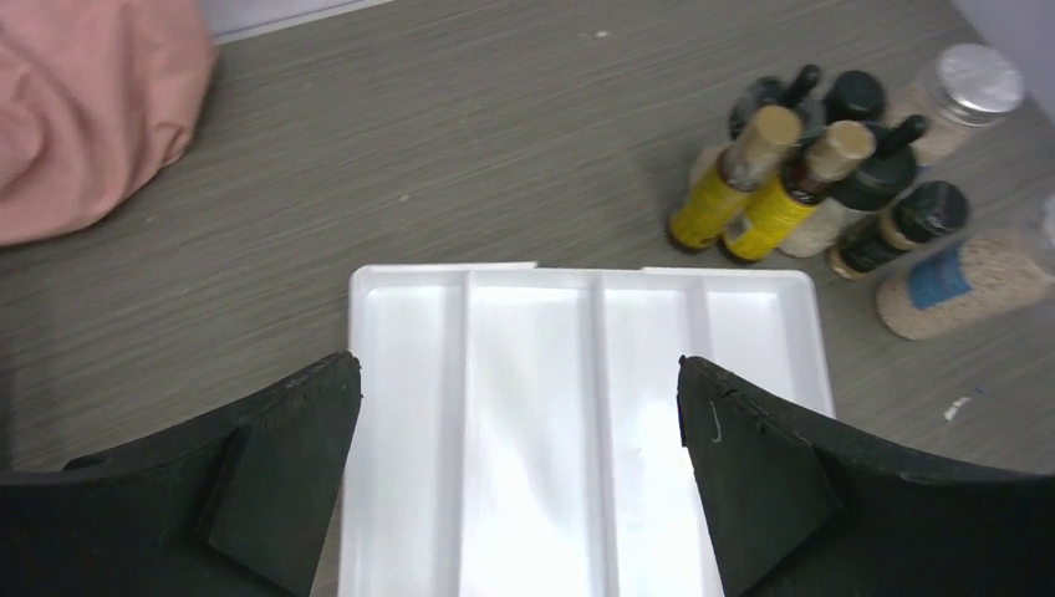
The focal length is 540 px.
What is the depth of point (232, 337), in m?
0.407
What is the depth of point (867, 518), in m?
0.067
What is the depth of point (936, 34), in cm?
56.6
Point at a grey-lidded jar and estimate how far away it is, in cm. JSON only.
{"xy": [964, 92], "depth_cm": 34.8}
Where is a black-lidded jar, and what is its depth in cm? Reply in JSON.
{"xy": [928, 214], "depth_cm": 36.7}
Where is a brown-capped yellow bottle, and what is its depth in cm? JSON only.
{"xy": [749, 161], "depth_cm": 34.2}
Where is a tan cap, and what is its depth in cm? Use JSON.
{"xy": [844, 148], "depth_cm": 32.2}
